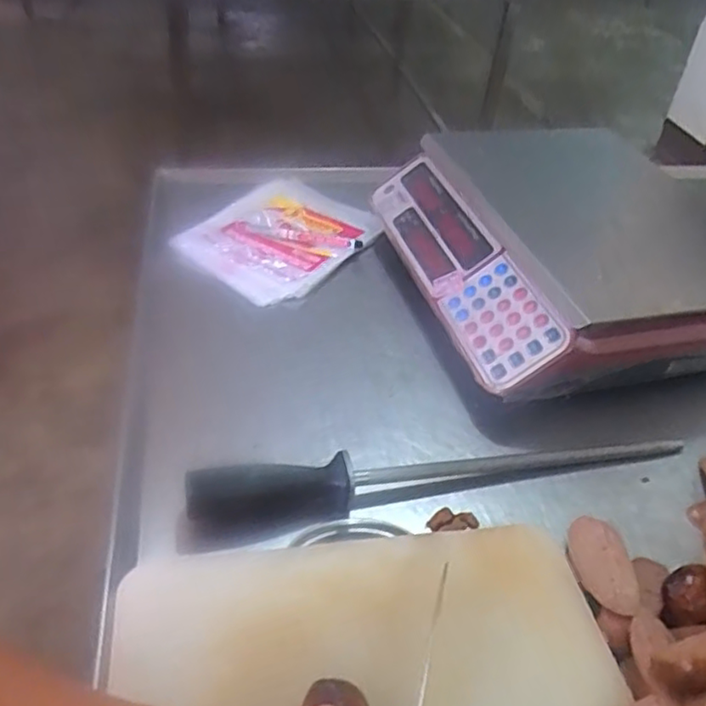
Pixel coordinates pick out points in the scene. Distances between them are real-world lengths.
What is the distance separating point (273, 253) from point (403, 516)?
1.152ft

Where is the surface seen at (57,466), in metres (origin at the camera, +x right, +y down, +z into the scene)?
(-0.657, 0.251, 1.492)

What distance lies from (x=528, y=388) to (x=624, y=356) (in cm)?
9.3

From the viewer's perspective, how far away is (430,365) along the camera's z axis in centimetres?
64.6

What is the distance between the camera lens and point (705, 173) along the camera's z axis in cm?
104.0

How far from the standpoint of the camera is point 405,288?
725 millimetres

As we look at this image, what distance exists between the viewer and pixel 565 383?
1.906 ft

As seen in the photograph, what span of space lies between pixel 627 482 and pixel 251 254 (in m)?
0.444

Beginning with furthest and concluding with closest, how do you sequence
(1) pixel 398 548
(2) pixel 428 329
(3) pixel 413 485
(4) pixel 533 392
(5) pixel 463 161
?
(5) pixel 463 161 → (2) pixel 428 329 → (4) pixel 533 392 → (3) pixel 413 485 → (1) pixel 398 548

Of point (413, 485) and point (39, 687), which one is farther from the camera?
point (413, 485)

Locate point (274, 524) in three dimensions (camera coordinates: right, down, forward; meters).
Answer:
(-0.056, 0.123, 0.486)

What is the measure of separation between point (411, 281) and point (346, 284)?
7.2cm

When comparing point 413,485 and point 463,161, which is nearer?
point 413,485

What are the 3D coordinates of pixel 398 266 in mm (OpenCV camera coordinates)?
(52, -101, 760)

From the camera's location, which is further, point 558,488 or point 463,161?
point 463,161

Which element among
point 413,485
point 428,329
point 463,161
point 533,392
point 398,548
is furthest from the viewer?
point 463,161

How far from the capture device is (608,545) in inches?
18.37

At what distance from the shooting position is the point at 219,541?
481mm

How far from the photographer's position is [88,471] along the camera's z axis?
4.979 ft

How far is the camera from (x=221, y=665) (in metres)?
0.398

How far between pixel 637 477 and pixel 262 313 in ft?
1.258

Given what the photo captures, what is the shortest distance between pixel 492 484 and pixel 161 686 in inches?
11.07

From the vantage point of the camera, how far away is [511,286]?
0.623 metres
